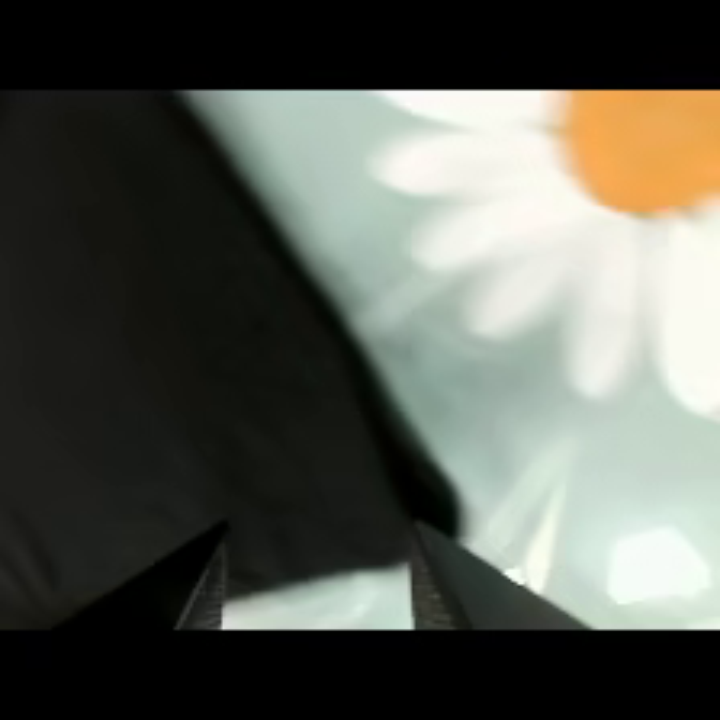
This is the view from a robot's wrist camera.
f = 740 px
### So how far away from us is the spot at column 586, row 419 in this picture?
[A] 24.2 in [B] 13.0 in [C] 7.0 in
C

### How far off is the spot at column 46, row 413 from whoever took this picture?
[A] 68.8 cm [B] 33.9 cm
B

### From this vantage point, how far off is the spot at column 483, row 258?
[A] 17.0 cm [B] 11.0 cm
A

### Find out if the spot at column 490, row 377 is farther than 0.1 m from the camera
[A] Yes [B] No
A

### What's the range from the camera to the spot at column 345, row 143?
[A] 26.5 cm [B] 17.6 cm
B

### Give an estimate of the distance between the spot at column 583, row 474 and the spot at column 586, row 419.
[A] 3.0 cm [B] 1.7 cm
B

